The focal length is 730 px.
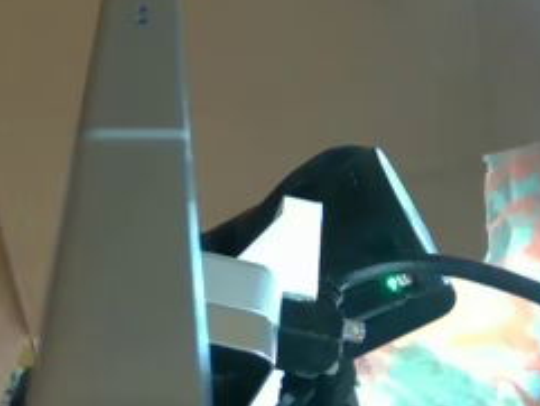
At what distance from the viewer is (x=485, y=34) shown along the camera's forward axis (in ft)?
3.028

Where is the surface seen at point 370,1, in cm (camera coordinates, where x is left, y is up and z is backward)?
(-11.5, 23.9, -89.3)

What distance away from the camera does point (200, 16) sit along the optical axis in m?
0.879

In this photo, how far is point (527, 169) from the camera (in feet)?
9.485

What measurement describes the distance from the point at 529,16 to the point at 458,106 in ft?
0.423

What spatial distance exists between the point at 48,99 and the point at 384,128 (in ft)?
1.407

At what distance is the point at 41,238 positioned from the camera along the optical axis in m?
0.983

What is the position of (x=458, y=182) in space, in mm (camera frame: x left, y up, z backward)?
(-235, 26, -989)

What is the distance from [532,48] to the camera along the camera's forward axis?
936 mm

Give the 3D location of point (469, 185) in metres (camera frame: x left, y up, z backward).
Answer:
(-0.250, 0.023, -0.992)

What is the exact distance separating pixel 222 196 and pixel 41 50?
0.301 meters

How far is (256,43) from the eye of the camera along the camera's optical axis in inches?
35.31

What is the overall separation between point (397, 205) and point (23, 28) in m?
0.737

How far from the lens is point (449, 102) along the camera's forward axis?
3.107 feet

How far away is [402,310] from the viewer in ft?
0.895

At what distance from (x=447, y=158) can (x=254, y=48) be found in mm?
285

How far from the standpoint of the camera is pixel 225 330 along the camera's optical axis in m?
0.163
